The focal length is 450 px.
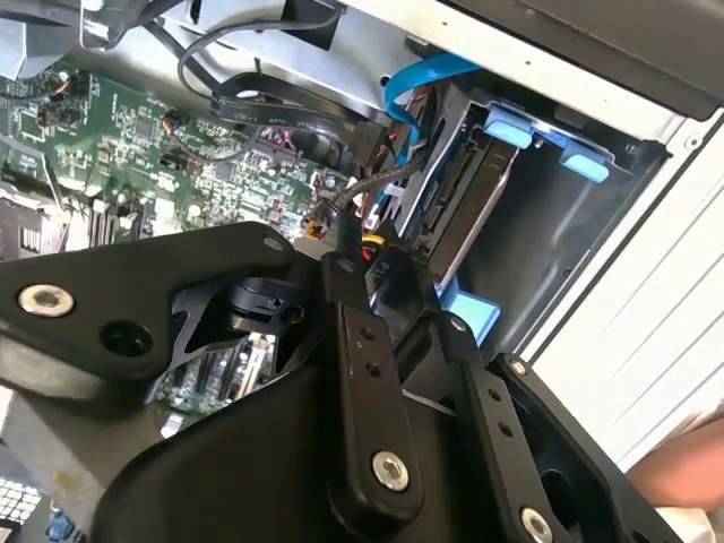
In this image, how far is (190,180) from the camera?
1.052ft

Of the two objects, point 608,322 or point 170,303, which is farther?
point 608,322

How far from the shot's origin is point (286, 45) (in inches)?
7.92

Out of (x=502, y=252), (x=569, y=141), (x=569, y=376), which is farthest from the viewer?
(x=569, y=376)

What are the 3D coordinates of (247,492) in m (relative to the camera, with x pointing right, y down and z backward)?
(-0.016, 0.031, -0.061)

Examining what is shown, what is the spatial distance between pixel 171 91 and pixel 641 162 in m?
0.283

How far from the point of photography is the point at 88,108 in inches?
11.89

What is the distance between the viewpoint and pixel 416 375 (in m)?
0.112

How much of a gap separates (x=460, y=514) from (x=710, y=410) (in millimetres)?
661

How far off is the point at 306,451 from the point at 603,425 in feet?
1.527

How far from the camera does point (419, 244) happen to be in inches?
7.46

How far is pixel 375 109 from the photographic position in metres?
0.217

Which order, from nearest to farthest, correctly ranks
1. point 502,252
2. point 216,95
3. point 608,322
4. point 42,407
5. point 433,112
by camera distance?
point 42,407 < point 216,95 < point 433,112 < point 502,252 < point 608,322

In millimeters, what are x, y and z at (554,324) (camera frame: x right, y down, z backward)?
(81, 23, -186)

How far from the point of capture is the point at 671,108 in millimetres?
138

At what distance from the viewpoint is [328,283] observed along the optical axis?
0.105 m

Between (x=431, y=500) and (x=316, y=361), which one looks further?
(x=316, y=361)

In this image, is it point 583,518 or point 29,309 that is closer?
point 29,309

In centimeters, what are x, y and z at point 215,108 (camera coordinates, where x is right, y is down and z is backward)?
(-4.5, -5.0, -13.9)

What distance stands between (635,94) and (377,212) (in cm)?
15.2

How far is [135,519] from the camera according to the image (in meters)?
0.052

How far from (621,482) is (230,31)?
0.216m

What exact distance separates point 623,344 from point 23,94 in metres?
0.503
